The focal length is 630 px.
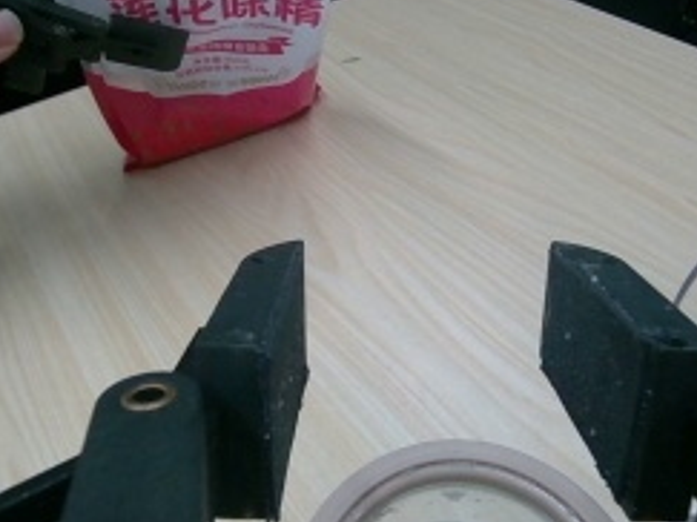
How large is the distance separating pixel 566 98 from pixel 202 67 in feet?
0.829

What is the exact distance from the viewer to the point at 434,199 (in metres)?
0.370

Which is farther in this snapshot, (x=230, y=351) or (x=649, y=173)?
(x=649, y=173)

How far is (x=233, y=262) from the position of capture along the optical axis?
1.131 ft

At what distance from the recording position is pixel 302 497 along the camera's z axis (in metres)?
0.247

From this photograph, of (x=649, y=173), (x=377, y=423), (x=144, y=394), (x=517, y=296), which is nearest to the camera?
(x=144, y=394)

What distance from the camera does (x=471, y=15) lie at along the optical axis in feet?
1.789

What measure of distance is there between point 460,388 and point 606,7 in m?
1.500

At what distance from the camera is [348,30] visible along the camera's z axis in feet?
1.775

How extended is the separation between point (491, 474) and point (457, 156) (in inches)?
10.90

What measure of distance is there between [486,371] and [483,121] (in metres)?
0.207

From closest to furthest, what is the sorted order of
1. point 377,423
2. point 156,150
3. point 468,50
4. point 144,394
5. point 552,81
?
point 144,394, point 377,423, point 156,150, point 552,81, point 468,50

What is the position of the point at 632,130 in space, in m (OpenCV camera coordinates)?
(0.189, -0.087, 0.405)

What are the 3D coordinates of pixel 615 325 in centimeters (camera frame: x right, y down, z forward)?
(3.4, 0.8, 7.7)

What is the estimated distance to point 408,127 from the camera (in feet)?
1.398

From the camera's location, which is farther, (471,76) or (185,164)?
(471,76)

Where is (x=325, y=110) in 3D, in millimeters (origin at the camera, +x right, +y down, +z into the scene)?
(-16, -109, 450)

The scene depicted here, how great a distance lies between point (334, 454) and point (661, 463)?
19.9 cm

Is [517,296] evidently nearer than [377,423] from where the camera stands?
No

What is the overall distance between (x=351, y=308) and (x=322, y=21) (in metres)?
0.185

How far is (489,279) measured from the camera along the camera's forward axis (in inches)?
12.65

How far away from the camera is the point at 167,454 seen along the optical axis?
0.059 metres

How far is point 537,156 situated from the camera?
392mm
